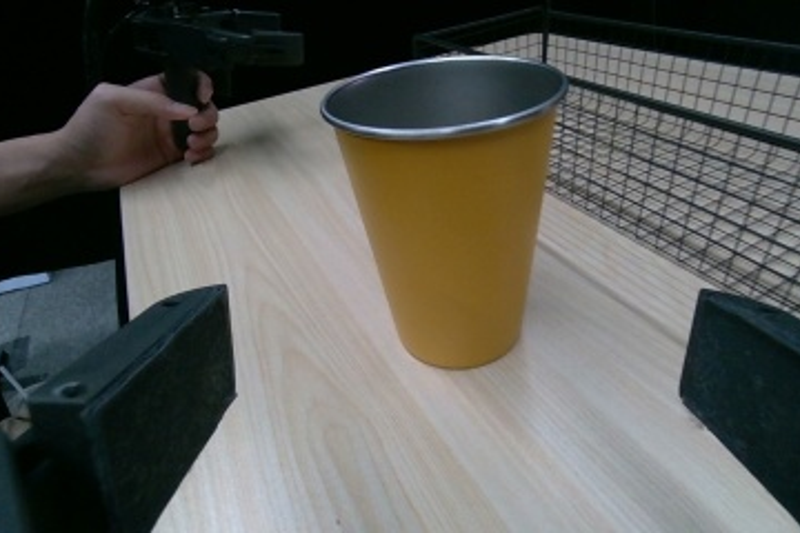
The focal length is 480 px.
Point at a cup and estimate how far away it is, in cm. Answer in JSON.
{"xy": [470, 243], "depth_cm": 16.4}
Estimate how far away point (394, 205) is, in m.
0.16
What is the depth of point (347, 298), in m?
0.26
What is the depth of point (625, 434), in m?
0.18
